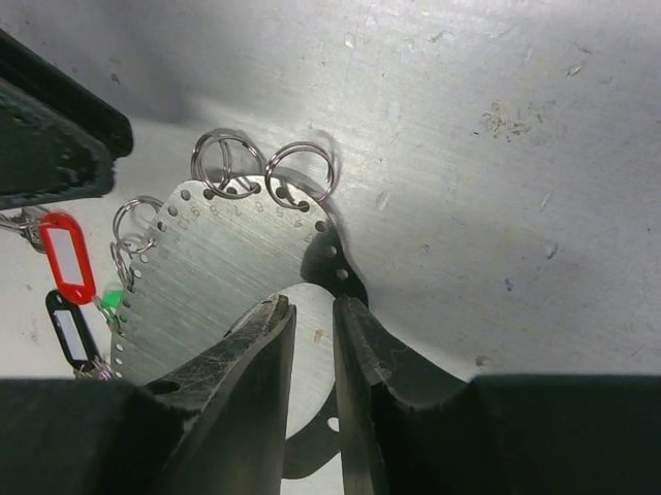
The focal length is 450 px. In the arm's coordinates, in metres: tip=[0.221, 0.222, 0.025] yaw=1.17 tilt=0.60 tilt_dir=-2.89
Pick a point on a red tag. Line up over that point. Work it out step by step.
Red tag: at (69, 259)
Spot straight below the gripper: (331, 278)
Gap right in the picture ≈ -0.135 m
Gap up in the picture ≈ -0.016 m (measured in the arm's xy plane; from this camera angle, the point appears above the landing spot)
Picture right, in the arm's axes = (cos(yaw), sin(yaw)) = (cos(1.17), sin(1.17)) = (0.390, 0.921)
Picture up, in the arm's axes = (-sin(yaw), cos(yaw)) = (-0.921, 0.390)
Move = gap right * picture right + gap up * picture up = -0.135 * (0.390, 0.921) + (-0.016) * (-0.921, 0.390) = (-0.038, -0.131) m
Target = tip + move = (0.221, 0.222) + (-0.038, -0.131) = (0.183, 0.091) m
Distance to move = sqrt((-0.038)^2 + (-0.131)^2) = 0.136 m
Lined up to begin with (within 0.02 m)? 0.136 >= 0.02, so no
